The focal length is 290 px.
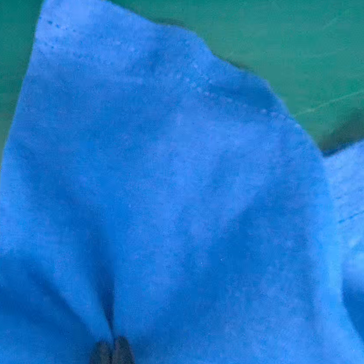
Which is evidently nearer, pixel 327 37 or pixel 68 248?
pixel 68 248

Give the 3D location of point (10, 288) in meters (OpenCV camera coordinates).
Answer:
(-0.056, 0.033, 0.087)

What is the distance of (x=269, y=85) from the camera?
0.109 m

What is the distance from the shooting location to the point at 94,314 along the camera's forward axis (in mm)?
90

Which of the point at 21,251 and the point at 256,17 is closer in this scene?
the point at 21,251

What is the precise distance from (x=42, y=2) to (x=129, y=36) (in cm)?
3.6

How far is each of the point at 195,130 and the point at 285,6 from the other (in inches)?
2.12

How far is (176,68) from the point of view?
9.8cm

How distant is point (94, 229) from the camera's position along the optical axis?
0.092 metres

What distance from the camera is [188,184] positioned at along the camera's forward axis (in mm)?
97

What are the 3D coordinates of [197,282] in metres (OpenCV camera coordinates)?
(0.003, 0.029, 0.097)

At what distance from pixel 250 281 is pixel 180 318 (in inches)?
0.95

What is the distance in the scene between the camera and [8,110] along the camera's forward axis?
9.3 cm

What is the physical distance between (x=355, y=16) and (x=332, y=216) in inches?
2.59

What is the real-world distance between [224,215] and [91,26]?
7.4cm

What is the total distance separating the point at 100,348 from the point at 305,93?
10.1 centimetres

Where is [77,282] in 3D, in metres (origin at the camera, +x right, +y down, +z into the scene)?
(-0.034, 0.030, 0.089)

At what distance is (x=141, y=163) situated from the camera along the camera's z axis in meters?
0.095

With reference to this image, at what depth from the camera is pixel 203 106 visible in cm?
9.9

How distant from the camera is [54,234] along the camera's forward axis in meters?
0.088
